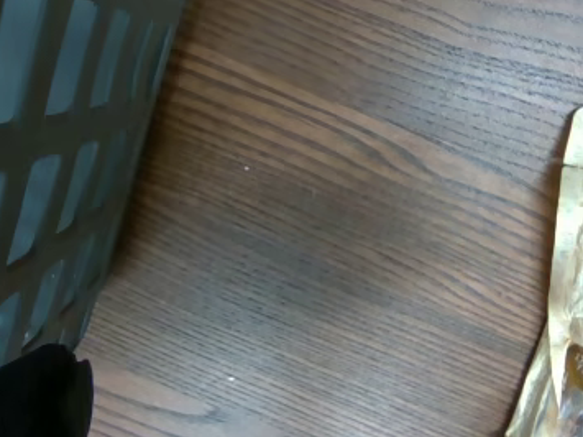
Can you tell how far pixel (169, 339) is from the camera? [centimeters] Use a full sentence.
In camera coordinates, pixel (169, 339) has a depth of 27.1 cm.
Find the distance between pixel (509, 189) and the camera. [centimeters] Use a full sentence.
Along the camera's viewing axis, pixel (509, 189) is 23.1 cm out.
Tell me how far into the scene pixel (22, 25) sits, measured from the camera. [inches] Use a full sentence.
In this image, the depth of pixel (22, 25) is roughly 4.7 in.
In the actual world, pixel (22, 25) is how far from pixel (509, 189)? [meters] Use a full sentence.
Taking depth into account, pixel (22, 25) and pixel (509, 189) are 0.194 m apart.
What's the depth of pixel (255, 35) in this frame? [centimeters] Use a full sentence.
The range from the camera to pixel (255, 35) is 23.0 cm.
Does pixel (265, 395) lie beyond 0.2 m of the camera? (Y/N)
Y.
